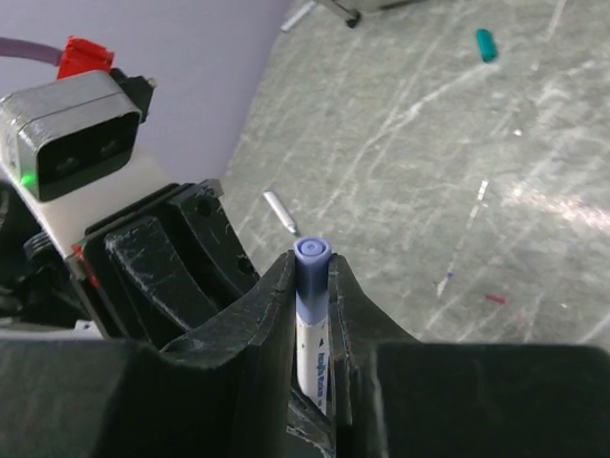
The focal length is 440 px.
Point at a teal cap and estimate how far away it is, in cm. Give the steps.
Position in the image: (484, 45)
Edges: (481, 28), (491, 62)
Span in the image = sqrt((491 - 481)^2 + (62 - 28)^2) = 35 px
True span ≈ 3.3 cm
Depth = focal length * true span / span in the image = 440 * 3.3 / 35 = 41.5 cm
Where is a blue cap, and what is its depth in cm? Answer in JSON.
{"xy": [311, 262], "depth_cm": 13.7}
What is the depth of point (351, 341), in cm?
7.7
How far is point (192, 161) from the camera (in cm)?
75.5
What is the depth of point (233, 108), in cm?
76.7
